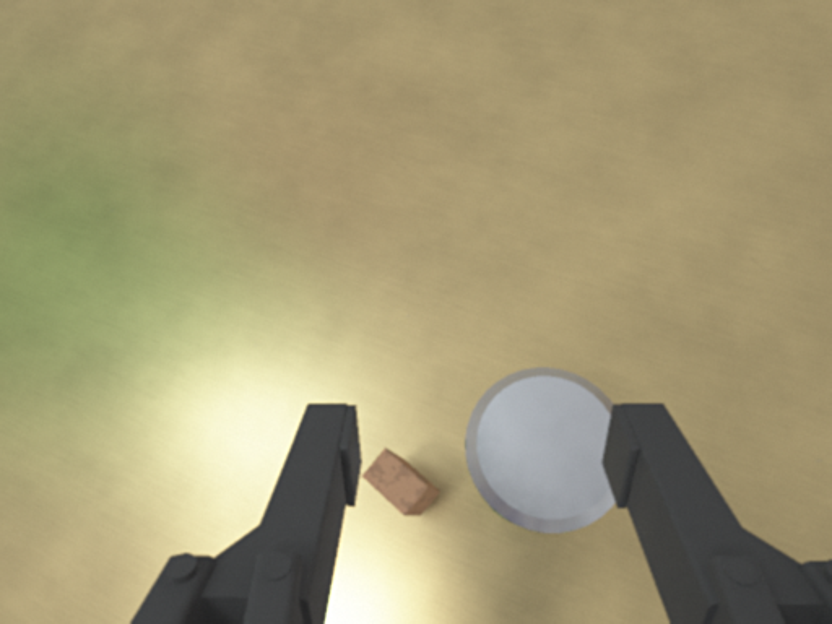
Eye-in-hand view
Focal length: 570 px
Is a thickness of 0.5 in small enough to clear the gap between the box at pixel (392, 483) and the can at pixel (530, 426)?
yes
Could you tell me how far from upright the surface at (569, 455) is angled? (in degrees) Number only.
90
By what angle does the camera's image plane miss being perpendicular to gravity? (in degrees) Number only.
21
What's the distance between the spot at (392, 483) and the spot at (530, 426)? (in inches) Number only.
3.8
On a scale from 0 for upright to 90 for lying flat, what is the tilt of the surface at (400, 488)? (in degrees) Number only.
90
